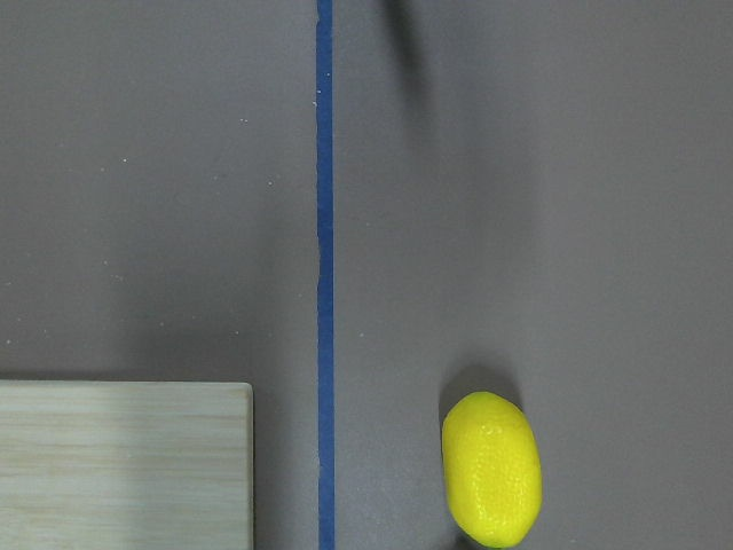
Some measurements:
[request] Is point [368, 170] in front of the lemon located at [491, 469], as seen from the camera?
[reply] No
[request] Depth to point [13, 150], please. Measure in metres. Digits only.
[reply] 0.330
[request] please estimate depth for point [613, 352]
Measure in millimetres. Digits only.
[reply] 324
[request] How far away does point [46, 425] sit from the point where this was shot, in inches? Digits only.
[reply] 12.5
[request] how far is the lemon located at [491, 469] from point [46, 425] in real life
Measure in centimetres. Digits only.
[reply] 26.2
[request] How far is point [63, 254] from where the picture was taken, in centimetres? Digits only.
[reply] 33.0
